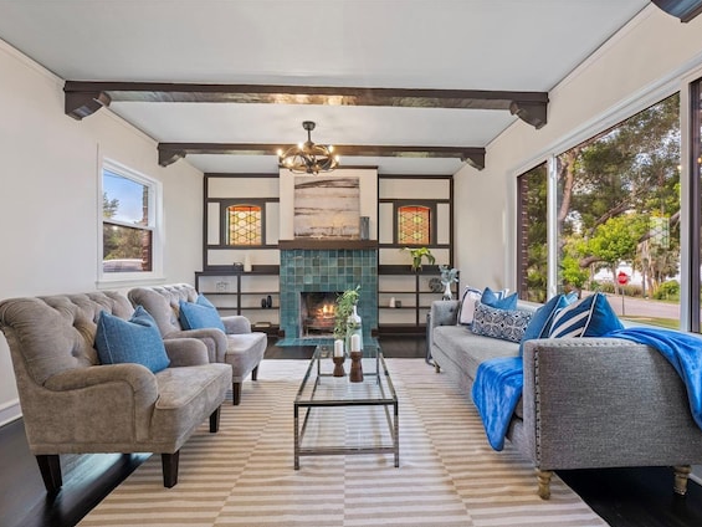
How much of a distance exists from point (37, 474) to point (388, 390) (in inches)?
76.5

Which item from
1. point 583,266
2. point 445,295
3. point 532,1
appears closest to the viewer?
point 532,1

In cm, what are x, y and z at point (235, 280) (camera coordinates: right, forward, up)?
(-194, 691, -28)

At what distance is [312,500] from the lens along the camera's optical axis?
191 centimetres

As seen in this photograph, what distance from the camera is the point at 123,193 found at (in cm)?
470

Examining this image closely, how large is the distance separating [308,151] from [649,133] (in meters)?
3.02

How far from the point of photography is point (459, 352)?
3220 millimetres

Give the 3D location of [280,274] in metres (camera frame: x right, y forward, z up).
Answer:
(-1.11, 6.47, -0.17)

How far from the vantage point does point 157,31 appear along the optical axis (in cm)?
278

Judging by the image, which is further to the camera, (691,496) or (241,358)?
(241,358)

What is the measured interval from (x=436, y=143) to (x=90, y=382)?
15.0ft

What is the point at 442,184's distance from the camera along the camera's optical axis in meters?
7.05

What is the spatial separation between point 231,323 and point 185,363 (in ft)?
4.02

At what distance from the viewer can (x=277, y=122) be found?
14.8ft

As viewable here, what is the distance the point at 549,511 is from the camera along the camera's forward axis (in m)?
1.80

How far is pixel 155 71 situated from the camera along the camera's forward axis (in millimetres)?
3371

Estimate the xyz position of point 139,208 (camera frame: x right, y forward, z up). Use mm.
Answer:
(-2588, 5083, 678)

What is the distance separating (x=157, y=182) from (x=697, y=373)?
562 cm

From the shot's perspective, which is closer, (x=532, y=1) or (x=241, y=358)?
(x=532, y=1)

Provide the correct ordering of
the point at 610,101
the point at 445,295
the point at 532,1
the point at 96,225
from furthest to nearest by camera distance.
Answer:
the point at 445,295
the point at 96,225
the point at 610,101
the point at 532,1

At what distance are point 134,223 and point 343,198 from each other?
3.00 meters

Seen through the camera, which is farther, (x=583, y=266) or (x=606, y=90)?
(x=583, y=266)

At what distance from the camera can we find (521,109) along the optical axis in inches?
146
